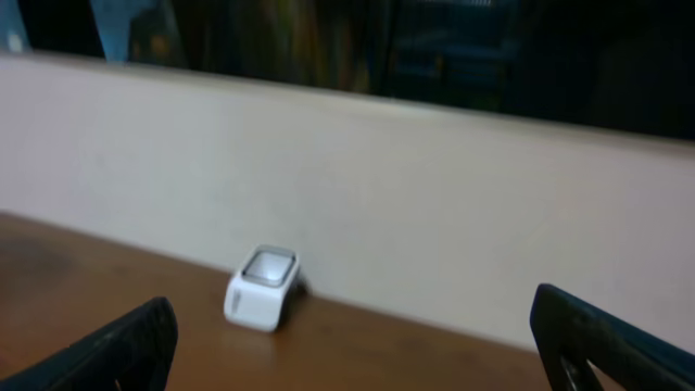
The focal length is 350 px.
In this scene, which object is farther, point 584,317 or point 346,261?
point 346,261

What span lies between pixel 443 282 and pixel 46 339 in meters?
0.570

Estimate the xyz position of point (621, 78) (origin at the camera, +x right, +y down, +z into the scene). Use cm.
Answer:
(42.2, -17.5, 53.0)

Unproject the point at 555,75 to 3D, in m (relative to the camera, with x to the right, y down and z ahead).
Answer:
(0.333, -0.187, 0.551)

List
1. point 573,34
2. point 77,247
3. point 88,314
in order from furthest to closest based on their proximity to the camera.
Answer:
point 77,247
point 573,34
point 88,314

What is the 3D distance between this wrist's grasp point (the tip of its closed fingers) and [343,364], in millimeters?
434

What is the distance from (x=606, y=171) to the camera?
1.761 ft

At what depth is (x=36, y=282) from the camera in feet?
1.798

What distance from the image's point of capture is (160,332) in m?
0.084

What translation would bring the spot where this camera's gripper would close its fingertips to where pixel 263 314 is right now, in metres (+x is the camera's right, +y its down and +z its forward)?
(-0.117, 0.141, 0.417)

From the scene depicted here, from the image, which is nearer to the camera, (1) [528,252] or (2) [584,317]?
(2) [584,317]

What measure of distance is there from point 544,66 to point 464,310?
1.378 ft

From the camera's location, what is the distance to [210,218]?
0.695m

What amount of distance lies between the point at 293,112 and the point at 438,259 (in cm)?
36.3

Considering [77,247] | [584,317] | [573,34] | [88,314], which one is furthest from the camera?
[77,247]

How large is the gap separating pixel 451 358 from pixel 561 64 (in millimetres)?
488

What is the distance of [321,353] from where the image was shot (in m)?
0.495

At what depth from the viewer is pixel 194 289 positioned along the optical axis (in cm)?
60.9

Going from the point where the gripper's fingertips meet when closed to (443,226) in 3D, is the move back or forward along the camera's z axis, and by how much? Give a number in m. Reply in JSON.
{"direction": "forward", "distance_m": 0.505}

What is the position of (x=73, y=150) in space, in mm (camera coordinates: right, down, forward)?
(-583, -93, 751)

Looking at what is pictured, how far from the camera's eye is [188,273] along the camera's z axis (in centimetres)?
66.3

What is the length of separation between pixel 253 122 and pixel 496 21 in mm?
448

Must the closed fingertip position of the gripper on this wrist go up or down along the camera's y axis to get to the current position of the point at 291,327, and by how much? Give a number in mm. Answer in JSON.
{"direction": "down", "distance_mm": 173}

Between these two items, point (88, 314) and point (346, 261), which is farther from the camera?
point (346, 261)

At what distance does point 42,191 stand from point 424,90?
0.848 m

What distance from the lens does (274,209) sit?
66.4cm

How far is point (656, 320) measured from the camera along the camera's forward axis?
21.41 inches
